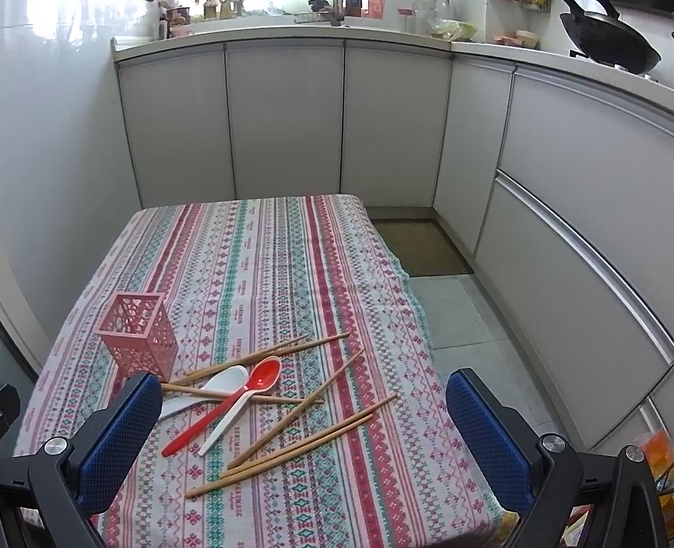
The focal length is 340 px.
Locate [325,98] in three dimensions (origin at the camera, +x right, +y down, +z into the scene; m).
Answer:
(-0.028, -0.615, 1.084)

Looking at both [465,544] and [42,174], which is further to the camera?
[42,174]

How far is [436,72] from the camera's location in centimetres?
106.3

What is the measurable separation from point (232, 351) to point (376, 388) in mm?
207

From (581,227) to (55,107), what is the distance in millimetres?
1299

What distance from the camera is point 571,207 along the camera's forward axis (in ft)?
2.060

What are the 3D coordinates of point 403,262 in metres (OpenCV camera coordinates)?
(0.241, -0.043, 1.225)

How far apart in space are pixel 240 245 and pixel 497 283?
0.768 m

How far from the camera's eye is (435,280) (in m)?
1.150

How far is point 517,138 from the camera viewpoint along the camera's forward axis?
0.788 meters

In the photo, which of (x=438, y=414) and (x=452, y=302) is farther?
(x=452, y=302)

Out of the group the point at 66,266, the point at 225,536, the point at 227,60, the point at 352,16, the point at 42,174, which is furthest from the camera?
the point at 352,16

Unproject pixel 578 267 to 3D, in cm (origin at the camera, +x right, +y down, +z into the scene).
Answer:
(54.5, -1.5, 62.4)

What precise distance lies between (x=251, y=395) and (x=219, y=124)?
1012 mm

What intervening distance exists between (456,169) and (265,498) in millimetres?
1192

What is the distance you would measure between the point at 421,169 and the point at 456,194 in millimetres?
191

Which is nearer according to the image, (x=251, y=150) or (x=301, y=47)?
(x=301, y=47)

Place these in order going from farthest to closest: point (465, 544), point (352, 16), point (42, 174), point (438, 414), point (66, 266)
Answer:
1. point (352, 16)
2. point (66, 266)
3. point (42, 174)
4. point (438, 414)
5. point (465, 544)

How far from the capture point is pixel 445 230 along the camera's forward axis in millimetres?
1354

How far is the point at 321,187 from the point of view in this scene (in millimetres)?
1292

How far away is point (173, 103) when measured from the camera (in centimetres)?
99.2

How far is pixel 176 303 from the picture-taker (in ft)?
1.717

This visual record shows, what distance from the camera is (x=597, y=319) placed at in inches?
22.10
